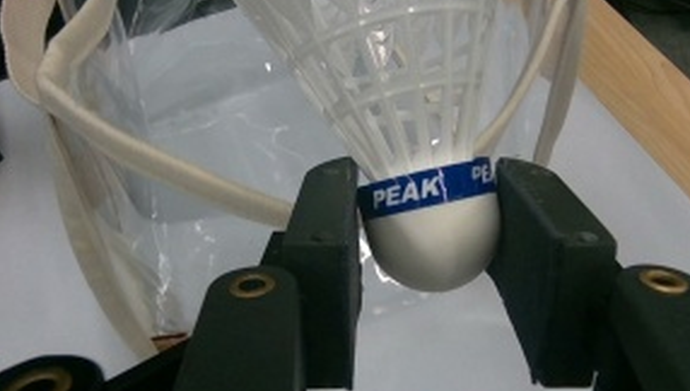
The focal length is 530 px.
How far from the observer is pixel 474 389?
294 mm

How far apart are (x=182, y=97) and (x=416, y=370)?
27.6 cm

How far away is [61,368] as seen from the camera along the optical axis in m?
0.064

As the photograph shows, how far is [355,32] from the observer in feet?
0.315

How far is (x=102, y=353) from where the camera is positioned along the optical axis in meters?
0.327

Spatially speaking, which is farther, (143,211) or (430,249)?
(143,211)

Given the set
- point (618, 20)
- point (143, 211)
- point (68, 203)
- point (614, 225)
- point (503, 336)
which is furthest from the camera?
point (618, 20)

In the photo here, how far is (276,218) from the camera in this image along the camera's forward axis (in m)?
0.124

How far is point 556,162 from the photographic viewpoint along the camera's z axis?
368 millimetres

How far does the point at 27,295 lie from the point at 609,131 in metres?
0.419

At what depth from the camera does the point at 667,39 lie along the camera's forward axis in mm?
1286

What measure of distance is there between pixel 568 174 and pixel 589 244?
0.315m

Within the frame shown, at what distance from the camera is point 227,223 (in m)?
0.369

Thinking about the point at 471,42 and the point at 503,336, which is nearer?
the point at 471,42

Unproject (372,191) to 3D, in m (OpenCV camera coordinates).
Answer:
(0.006, -0.001, 0.099)

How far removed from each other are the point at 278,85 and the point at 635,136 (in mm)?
286

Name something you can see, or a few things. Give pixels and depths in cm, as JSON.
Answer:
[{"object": "shuttlecock", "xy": [411, 83], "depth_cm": 9.6}]

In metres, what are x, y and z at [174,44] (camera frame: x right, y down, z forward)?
(-0.141, -0.126, 0.458)
